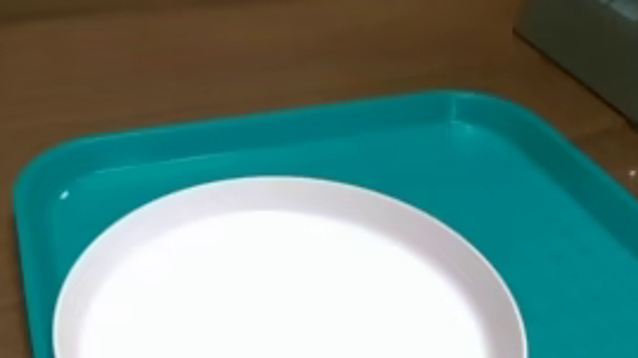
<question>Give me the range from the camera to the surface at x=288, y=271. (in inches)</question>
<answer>The surface at x=288, y=271 sits about 13.8 inches away.</answer>
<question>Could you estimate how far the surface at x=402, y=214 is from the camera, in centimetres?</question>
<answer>That's 36.6 centimetres.</answer>
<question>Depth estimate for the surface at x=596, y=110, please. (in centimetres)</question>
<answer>The surface at x=596, y=110 sits about 53.0 centimetres away.</answer>
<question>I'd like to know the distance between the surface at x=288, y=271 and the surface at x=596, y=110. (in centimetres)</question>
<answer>About 27.9 centimetres apart.</answer>
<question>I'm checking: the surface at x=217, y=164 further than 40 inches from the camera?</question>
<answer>No</answer>
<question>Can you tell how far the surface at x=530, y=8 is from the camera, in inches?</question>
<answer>It's about 24.1 inches away.</answer>
